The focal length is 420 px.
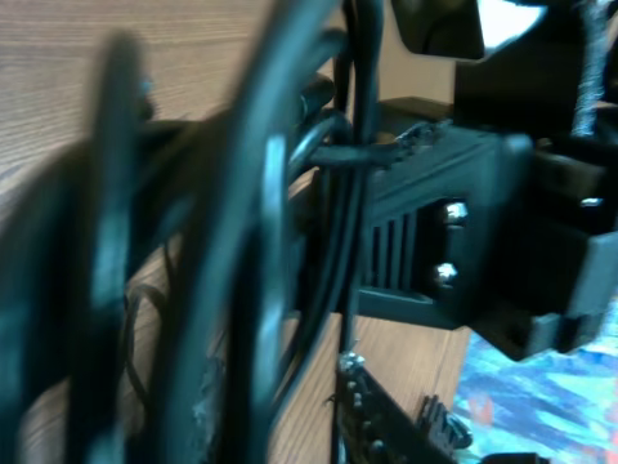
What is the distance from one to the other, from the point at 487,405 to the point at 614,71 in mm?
1093

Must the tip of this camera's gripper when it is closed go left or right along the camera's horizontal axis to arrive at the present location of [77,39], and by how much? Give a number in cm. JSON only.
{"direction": "left", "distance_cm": 21.8}

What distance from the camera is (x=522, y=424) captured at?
1.046 meters

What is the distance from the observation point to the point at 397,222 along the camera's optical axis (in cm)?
12.1

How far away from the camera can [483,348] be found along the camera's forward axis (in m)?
1.018

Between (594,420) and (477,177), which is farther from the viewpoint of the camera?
(594,420)

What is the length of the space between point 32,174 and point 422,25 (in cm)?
31.4

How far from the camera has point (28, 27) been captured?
35.9cm

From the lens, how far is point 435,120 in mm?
128

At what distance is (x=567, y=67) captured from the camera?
12.5 centimetres

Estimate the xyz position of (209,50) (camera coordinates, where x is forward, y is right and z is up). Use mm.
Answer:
(530, -128, 232)

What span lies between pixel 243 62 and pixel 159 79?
0.164 meters

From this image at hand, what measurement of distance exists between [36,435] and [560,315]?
0.304 meters

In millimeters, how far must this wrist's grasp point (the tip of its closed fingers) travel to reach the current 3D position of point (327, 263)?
34

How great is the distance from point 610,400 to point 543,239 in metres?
1.049

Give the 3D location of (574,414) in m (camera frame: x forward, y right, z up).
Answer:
(0.971, 0.604, -0.415)

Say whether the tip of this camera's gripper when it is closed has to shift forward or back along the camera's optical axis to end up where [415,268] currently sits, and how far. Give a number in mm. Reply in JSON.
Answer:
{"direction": "forward", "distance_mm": 36}

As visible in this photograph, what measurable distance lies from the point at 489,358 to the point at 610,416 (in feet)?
0.852

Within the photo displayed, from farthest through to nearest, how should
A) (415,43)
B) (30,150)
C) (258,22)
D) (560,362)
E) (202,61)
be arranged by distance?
(560,362) > (258,22) > (202,61) > (30,150) > (415,43)

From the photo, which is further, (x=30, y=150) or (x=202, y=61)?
(x=202, y=61)

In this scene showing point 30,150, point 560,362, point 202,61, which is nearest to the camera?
point 30,150

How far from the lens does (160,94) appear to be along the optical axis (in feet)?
1.460

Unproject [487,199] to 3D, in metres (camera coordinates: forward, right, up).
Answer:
(0.121, 0.050, 0.009)

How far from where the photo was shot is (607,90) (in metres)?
0.161

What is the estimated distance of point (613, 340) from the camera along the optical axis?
34.22 inches

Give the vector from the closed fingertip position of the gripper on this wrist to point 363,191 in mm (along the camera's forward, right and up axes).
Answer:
(19, 20, 45)

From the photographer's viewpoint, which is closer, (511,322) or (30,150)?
(511,322)
